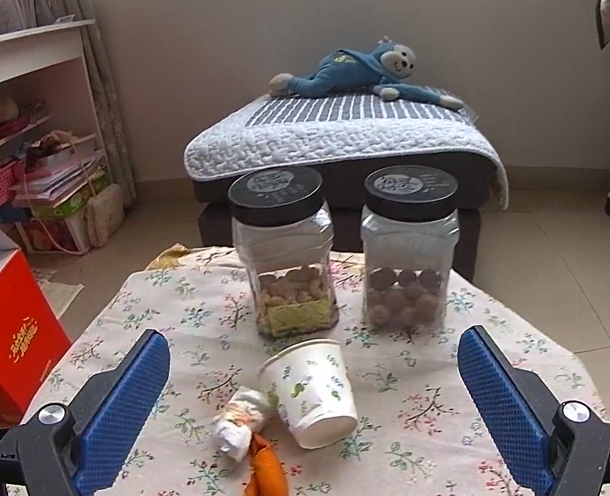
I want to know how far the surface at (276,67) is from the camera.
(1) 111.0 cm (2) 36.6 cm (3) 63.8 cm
1
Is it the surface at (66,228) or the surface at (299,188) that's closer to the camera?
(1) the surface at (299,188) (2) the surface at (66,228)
1
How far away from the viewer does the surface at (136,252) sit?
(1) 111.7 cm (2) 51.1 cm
1
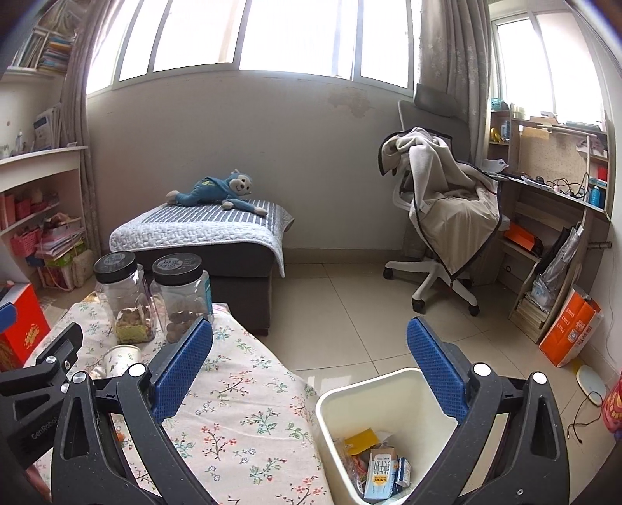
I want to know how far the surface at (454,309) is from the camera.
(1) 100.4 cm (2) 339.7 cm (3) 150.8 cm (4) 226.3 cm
1
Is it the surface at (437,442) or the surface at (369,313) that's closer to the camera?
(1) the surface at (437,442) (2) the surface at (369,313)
1
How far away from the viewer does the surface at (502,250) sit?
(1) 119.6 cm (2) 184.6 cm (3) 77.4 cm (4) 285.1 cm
1
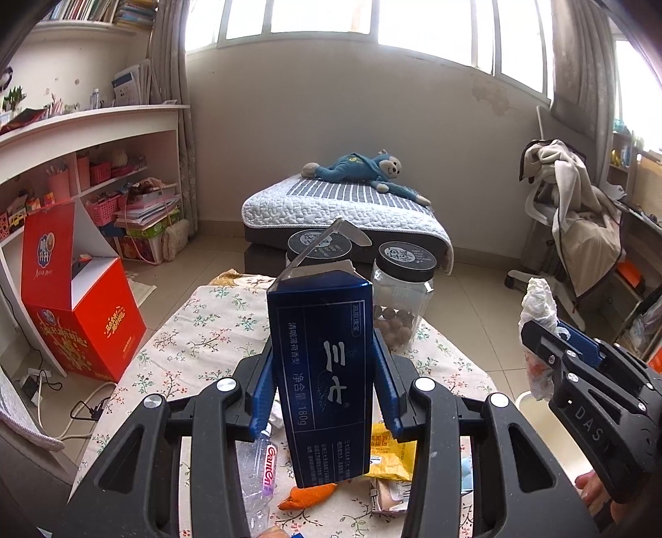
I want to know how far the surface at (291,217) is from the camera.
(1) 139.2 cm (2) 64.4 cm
2
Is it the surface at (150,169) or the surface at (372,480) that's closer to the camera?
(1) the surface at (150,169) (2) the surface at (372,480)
2
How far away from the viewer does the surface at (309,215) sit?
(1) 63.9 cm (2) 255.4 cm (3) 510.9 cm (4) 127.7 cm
1
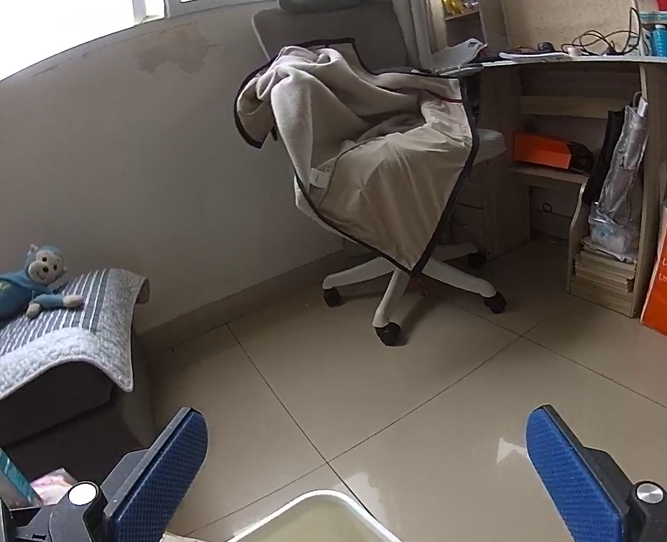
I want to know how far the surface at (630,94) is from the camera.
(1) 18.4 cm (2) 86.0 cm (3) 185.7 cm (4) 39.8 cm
2
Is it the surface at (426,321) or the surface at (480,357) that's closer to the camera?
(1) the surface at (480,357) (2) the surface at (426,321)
1
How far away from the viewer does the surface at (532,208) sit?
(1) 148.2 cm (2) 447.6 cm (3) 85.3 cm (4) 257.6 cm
1
